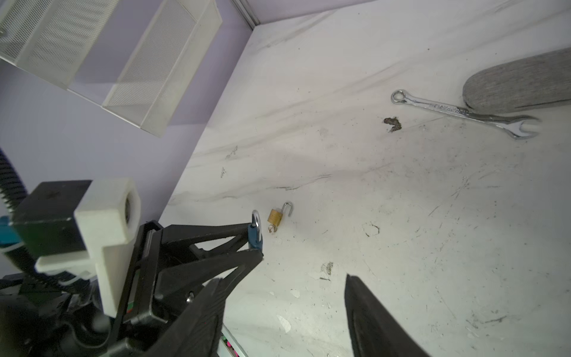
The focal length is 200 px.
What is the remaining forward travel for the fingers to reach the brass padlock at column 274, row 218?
24.4 cm.
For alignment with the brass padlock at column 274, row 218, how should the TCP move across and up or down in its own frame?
Left by 1.1 cm and down by 15.8 cm.
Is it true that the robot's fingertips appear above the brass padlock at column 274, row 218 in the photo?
No.
